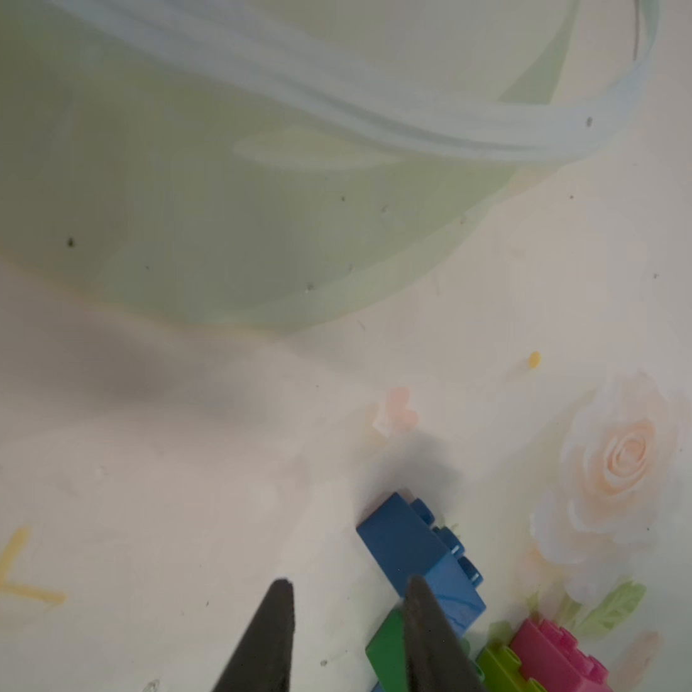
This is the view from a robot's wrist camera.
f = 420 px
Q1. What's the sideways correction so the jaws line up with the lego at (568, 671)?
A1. 0.093 m to the right

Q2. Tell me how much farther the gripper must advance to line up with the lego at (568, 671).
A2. 0.045 m

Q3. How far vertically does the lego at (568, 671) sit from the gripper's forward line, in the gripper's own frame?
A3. 0.105 m down

